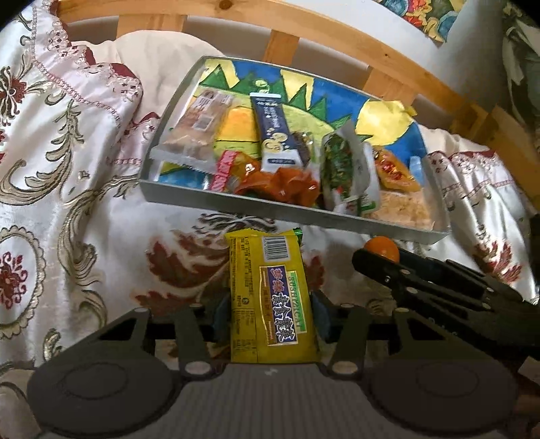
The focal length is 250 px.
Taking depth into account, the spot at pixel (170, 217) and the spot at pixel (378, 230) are 206 millimeters apart.
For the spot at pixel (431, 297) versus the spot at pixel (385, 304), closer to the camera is the spot at pixel (431, 297).
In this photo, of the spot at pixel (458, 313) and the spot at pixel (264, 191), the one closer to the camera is the spot at pixel (458, 313).
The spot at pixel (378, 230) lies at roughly 249 millimeters from the camera.
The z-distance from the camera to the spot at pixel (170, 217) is 208 millimeters.
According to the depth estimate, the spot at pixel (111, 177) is 209 millimeters from the camera.
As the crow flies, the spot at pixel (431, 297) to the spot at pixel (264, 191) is 151 millimeters.
